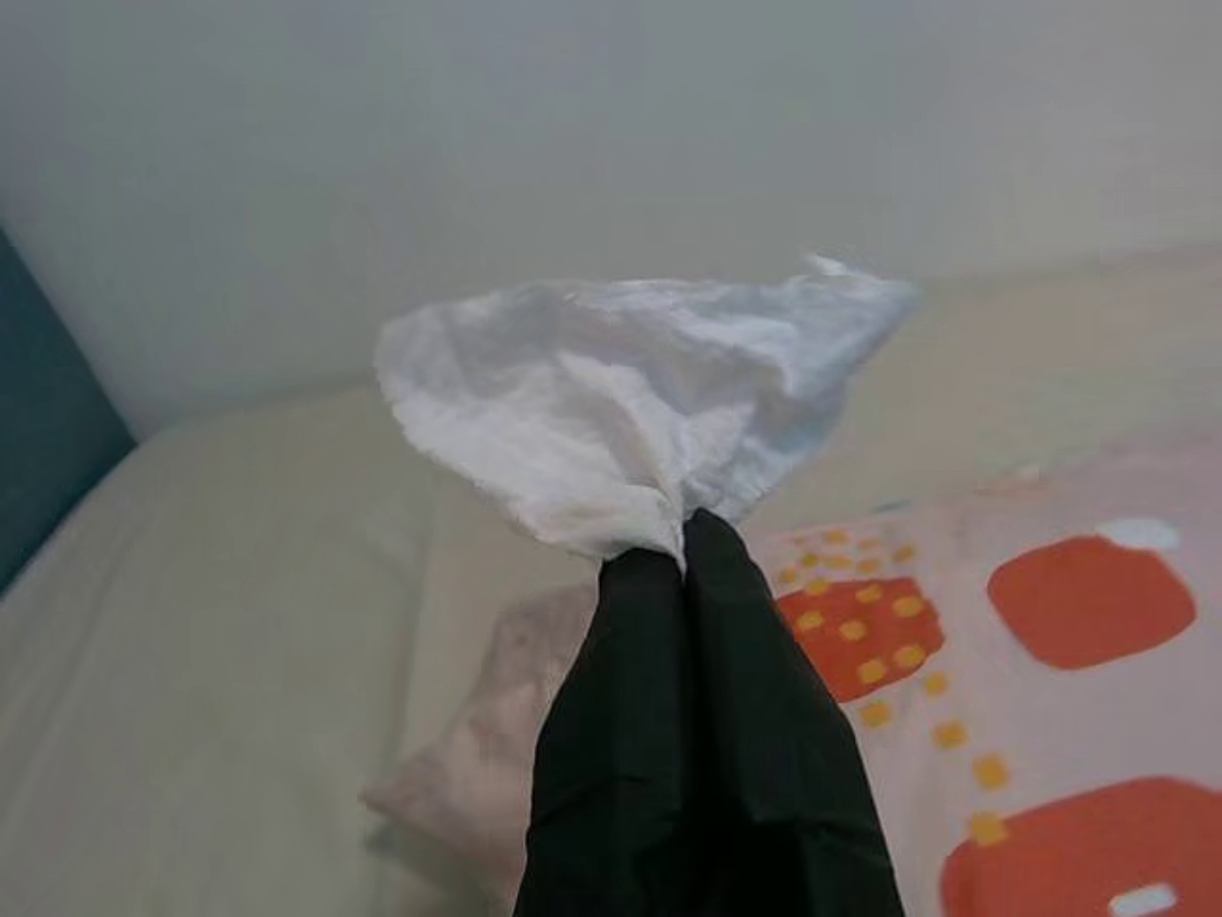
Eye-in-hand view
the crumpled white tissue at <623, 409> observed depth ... 11.3 centimetres.
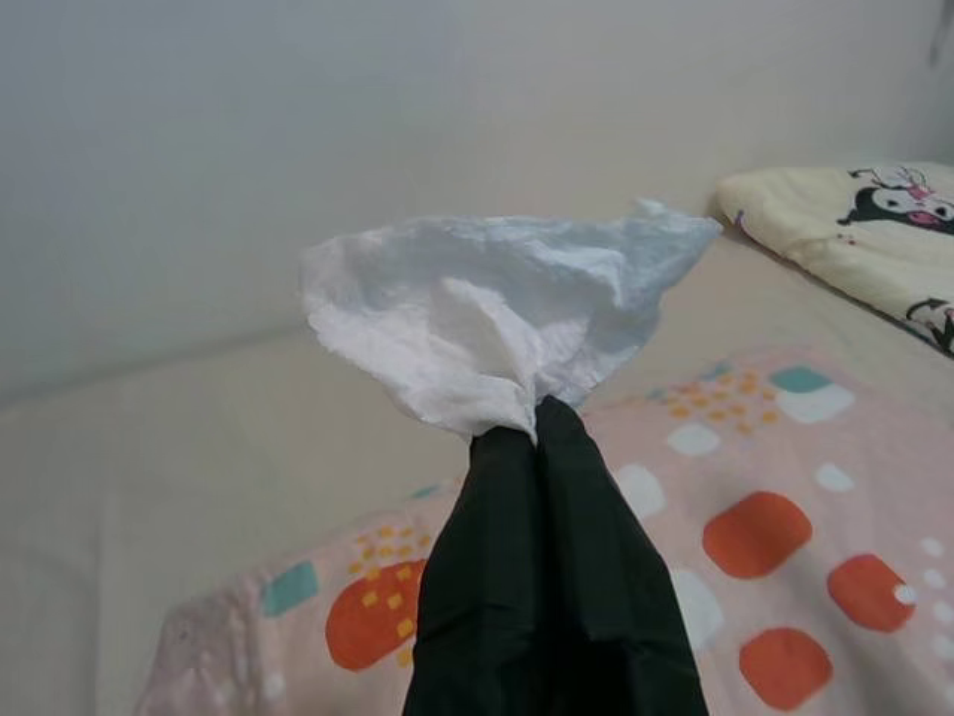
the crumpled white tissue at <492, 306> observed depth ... 11.5 centimetres.
